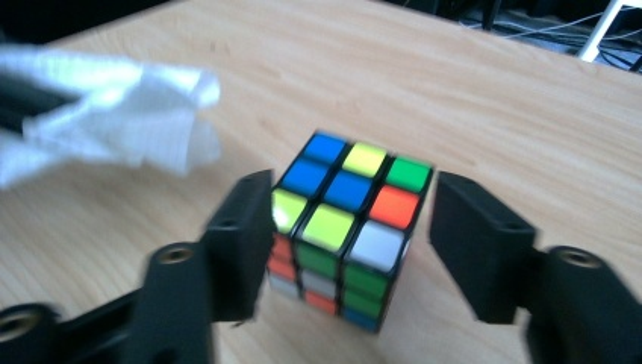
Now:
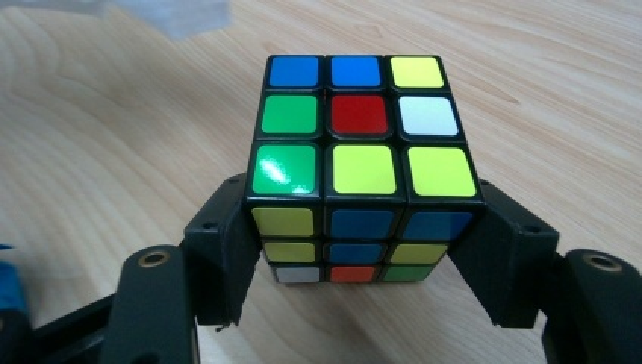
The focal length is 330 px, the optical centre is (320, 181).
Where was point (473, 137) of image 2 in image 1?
hidden
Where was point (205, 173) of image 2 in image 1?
hidden
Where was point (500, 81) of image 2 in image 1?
[459, 146]
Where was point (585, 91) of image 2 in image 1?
[527, 152]
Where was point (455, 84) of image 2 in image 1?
[422, 151]
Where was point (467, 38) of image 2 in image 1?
[430, 110]
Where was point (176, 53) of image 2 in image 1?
hidden
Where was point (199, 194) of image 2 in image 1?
hidden
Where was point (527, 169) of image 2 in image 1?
hidden
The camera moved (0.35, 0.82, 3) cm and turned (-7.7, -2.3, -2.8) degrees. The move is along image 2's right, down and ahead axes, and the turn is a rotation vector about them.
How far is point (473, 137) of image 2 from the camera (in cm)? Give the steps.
In image 1: hidden, so can't triangulate
Depth ≈ 16.3 cm
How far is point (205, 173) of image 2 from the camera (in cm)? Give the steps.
In image 1: hidden, so can't triangulate
Depth ≈ 15.4 cm
